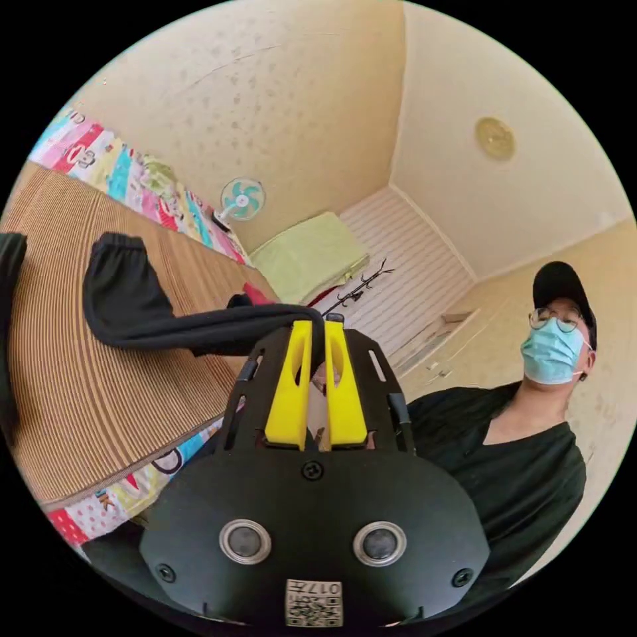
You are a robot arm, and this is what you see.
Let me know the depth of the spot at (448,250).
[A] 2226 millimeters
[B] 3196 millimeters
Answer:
[A]
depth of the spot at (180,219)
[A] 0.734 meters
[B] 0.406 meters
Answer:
[A]
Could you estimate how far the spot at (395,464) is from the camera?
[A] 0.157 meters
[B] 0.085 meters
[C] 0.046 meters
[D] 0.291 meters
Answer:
[C]
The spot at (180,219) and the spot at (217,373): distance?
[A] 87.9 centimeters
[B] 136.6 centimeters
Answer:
[A]
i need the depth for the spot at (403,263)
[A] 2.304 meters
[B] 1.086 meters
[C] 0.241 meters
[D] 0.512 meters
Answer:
[A]
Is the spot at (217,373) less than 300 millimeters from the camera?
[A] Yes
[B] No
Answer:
[B]
